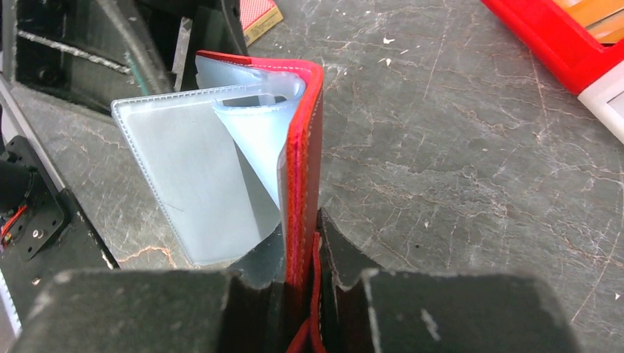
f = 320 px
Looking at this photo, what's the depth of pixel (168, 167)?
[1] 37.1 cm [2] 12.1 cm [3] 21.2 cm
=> [2] 12.1 cm
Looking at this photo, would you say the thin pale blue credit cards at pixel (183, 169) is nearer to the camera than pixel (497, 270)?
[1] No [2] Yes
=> [2] Yes
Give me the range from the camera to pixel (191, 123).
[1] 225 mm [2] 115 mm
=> [2] 115 mm
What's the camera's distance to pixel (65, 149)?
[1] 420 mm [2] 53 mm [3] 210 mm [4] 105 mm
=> [1] 420 mm
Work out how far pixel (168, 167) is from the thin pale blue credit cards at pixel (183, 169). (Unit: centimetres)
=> 0.6 cm.
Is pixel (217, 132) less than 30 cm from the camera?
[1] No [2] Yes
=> [2] Yes
